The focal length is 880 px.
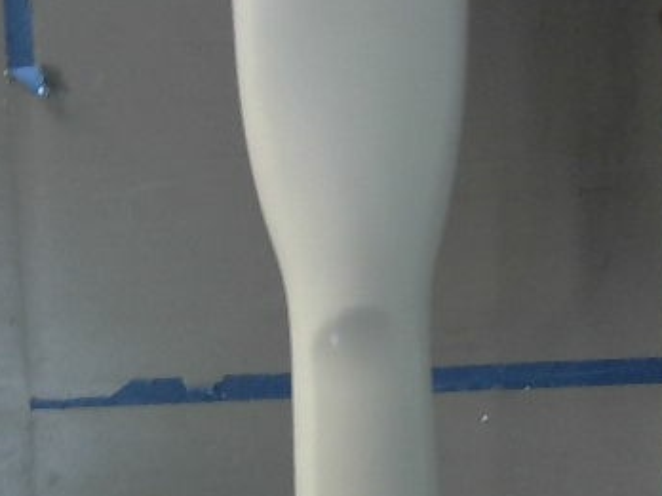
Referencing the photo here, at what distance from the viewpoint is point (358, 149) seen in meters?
0.147

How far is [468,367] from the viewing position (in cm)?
33.8

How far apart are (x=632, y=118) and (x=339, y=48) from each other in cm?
21.8

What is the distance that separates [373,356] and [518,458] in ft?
0.710

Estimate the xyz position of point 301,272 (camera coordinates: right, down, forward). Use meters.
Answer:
(-0.005, 0.004, 0.150)

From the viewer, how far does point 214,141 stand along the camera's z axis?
13.18 inches

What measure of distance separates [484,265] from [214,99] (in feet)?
0.390

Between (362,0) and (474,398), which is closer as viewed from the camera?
(362,0)

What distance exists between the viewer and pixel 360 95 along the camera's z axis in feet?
0.485

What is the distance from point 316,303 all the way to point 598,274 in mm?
217

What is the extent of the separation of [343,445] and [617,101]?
0.238m

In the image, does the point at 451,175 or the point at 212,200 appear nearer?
the point at 451,175

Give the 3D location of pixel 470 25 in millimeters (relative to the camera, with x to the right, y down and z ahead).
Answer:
(51, -81, 335)

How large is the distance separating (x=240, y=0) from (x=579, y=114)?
0.686 ft

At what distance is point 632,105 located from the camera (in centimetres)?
33.6

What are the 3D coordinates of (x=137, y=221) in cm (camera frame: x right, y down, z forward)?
(-7.3, -1.0, 33.5)

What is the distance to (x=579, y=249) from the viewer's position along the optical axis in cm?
33.7

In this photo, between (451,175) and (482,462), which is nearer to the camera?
(451,175)

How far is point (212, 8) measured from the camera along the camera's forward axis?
334 millimetres

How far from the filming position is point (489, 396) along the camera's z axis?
0.338m

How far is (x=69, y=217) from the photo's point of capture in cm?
33.5
